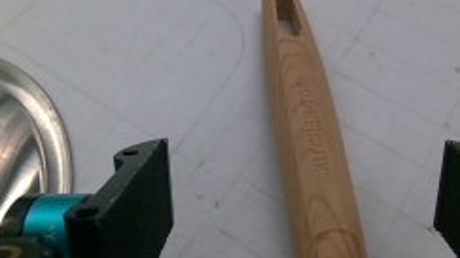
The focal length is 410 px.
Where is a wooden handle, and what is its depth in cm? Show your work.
Location: (315, 154)
Edges: (277, 150), (340, 137)
Apparent size = sqrt((340 - 277)^2 + (150 - 137)^2) = 64 px
True size ≈ 2.1 cm
Depth = focal length * true size / apparent size = 410 * 2.1 / 64 = 13.5 cm
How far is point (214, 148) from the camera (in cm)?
15.3
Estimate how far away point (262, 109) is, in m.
0.161
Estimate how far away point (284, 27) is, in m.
0.170
